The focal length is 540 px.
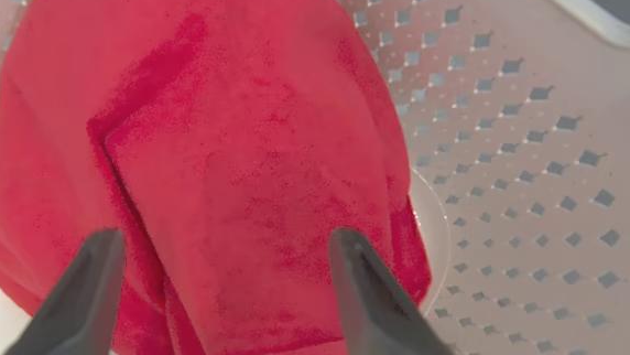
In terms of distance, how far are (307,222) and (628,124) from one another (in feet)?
0.306

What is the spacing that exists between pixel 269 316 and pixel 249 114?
60 millimetres

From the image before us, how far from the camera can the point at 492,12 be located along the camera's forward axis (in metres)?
0.170

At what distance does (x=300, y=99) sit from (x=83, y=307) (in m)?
0.094

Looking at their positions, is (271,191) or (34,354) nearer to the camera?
(34,354)

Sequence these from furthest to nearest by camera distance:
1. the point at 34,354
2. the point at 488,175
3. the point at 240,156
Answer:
the point at 488,175 > the point at 240,156 > the point at 34,354

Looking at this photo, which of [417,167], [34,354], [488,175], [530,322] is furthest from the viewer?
[417,167]

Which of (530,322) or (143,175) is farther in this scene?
(530,322)

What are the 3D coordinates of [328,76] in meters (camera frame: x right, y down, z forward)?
(0.004, -0.030, 0.164)

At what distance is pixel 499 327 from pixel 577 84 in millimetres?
85

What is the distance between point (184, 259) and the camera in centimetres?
15.2

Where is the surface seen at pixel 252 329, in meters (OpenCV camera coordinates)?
(-0.018, 0.045, 0.157)

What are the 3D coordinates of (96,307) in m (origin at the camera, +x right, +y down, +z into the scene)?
(-0.034, 0.021, 0.081)

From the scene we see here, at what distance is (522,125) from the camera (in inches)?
7.49

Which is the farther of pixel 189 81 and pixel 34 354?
pixel 189 81

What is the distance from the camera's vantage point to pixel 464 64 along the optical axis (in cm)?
19.1

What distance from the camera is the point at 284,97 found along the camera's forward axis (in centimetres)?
15.6

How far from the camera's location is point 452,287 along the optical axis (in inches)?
8.91

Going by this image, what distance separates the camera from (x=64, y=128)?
0.156 metres

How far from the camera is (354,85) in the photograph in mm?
170

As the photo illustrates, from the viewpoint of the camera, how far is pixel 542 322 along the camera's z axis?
18.2cm

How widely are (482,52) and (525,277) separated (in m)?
0.079

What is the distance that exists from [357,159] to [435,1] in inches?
2.30
